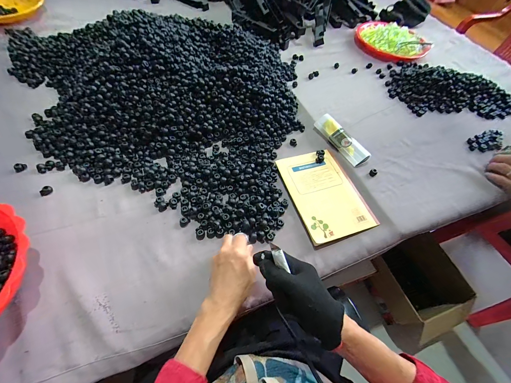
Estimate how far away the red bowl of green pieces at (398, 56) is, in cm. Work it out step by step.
Endpoints: (355, 30), (427, 53)
Actual size ≈ 26.9 cm
Apparent size = √((427 - 355)² + (53 - 30)²) = 76 px
Focal length ≈ 230 px
Depth = focal length · actual size / apparent size = 230 · 26.9 / 76 = 81.4 cm
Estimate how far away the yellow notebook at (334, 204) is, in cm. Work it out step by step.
Endpoints: (303, 154), (345, 237)
Actual size ≈ 19.5 cm
Apparent size = √((345 - 303)² + (237 - 154)²) = 93 px
Depth = focal length · actual size / apparent size = 230 · 19.5 / 93 = 48.2 cm
